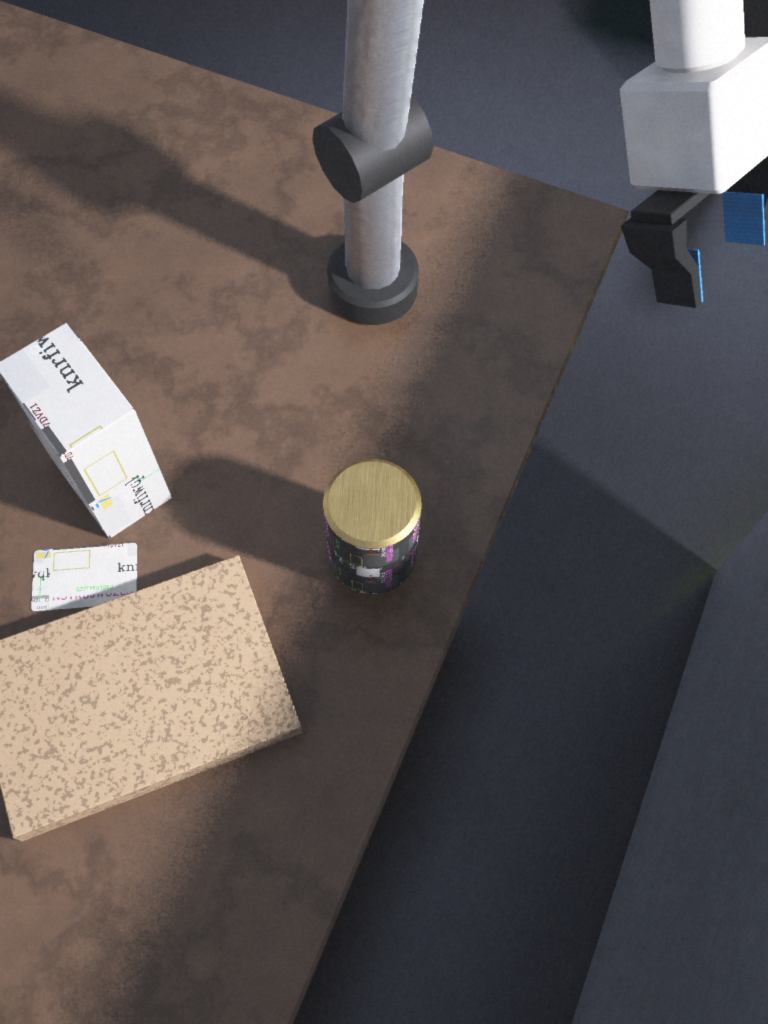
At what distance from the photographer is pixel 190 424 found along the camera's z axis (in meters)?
0.939

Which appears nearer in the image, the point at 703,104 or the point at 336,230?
the point at 703,104

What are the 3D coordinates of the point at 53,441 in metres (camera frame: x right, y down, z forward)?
(-0.237, -0.051, 0.757)

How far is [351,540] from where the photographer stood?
0.778 meters

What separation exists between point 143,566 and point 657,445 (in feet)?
3.597

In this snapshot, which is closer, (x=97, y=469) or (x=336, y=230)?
(x=97, y=469)

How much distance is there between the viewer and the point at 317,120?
3.551ft

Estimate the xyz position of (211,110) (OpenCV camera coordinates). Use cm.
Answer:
(-17.8, -41.4, 108.7)

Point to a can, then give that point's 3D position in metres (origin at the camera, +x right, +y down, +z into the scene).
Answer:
(372, 525), at (-0.009, 0.010, 0.781)

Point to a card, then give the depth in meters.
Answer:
(83, 576), 0.879 meters

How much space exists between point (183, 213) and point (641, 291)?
106.9 centimetres

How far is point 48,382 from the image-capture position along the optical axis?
0.777 meters

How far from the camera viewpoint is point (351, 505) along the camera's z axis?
78.8 centimetres

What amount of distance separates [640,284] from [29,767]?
143.6 cm

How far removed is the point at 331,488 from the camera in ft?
2.602

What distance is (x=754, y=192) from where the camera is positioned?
0.577 m

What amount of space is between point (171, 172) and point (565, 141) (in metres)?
1.167

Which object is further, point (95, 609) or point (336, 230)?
point (336, 230)

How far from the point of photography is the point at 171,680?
0.820 metres
